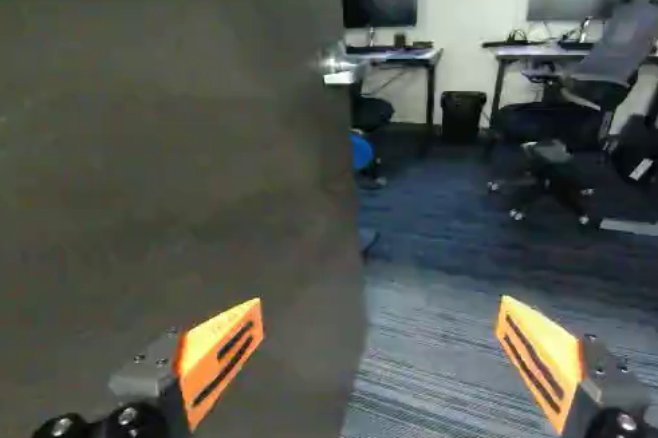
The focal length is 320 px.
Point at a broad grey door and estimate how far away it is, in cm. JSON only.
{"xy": [145, 153], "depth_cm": 27.3}
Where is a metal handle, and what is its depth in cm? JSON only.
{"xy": [342, 67], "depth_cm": 65.2}
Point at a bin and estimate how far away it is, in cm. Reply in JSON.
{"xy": [461, 113], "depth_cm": 272.2}
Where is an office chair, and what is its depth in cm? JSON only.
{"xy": [601, 47], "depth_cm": 164.6}
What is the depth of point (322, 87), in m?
0.633
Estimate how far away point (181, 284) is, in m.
0.326
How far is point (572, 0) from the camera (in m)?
2.176
